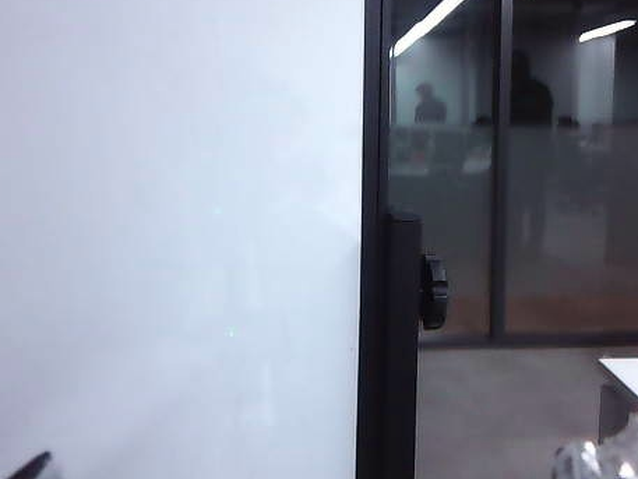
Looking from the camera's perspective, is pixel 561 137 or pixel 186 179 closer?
pixel 186 179

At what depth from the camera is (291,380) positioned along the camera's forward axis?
0.424 m

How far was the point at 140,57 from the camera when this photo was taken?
382mm

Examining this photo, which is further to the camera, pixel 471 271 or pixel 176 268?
pixel 471 271

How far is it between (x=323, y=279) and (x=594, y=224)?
2.525 meters

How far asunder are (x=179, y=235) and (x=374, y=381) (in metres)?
0.160

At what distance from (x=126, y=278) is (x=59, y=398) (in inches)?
3.35

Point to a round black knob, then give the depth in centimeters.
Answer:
(432, 291), 41.2 centimeters

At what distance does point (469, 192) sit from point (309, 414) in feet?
7.660

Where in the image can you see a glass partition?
(568, 130)

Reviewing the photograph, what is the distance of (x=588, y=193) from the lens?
261.7cm

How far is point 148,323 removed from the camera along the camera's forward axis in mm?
408

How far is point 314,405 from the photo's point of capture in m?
0.428

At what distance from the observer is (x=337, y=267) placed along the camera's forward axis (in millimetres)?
415

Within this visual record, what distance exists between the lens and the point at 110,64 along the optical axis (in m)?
0.381

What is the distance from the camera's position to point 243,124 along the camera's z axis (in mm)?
395

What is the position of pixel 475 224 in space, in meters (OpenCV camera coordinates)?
(0.670, -0.065, 2.680)

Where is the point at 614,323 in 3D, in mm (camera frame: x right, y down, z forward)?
(1310, 372, 2754)
